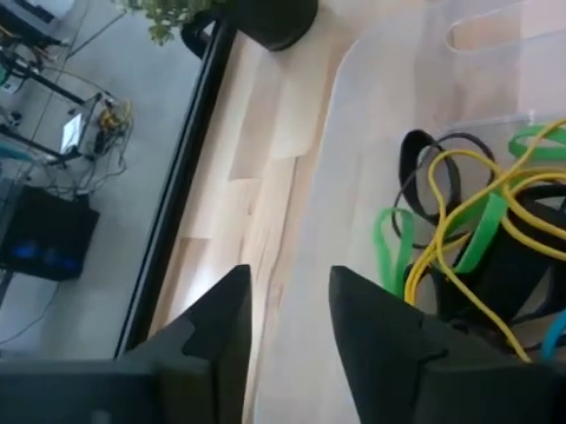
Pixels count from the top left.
pixel (301, 91) vs pixel (118, 232) farther = pixel (118, 232)
distance from pixel (458, 167) to pixel (118, 232) (cm) = 229
nearer the camera, pixel (101, 141) or pixel (458, 167) = pixel (458, 167)
viewer distance to pixel (264, 172) (cm) = 32
nearer of pixel (41, 309) and pixel (215, 232) = pixel (215, 232)
